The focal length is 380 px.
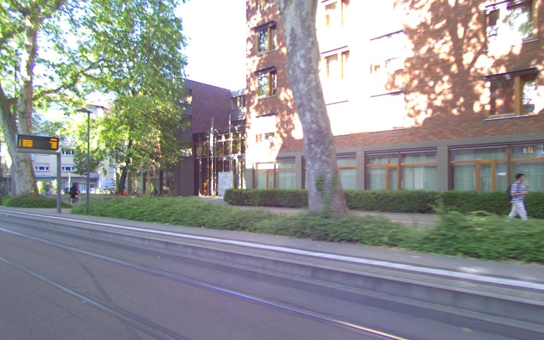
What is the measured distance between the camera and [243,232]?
1026 cm

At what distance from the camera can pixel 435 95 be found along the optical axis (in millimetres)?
18135

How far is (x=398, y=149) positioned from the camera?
19366mm

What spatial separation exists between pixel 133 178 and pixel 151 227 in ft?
115

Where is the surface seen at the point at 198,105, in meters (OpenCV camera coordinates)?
(-8.82, -7.44, 46.16)

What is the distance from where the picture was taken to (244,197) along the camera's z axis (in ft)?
80.2

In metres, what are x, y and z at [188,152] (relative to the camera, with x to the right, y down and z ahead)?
(-9.85, -2.02, 45.50)

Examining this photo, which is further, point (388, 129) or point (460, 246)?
point (388, 129)

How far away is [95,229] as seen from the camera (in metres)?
11.0

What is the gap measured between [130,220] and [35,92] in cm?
1766

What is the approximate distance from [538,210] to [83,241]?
50.2 ft

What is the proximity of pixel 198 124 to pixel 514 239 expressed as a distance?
42.6m

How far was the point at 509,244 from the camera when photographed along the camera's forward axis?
5.92 metres

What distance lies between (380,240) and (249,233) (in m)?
3.67

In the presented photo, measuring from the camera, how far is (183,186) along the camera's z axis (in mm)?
44244

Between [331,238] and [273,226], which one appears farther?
[273,226]

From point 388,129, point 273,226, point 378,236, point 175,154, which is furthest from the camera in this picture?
point 175,154

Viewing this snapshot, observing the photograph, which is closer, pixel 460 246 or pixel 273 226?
pixel 460 246

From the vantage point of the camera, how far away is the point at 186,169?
44.6m

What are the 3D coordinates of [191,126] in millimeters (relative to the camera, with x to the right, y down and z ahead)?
(-9521, -5034, 45498)

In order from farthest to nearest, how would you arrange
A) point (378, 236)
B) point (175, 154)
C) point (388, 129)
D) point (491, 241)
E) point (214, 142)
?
point (214, 142), point (175, 154), point (388, 129), point (378, 236), point (491, 241)

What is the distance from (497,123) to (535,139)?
160 cm

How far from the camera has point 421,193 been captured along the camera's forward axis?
54.9 feet
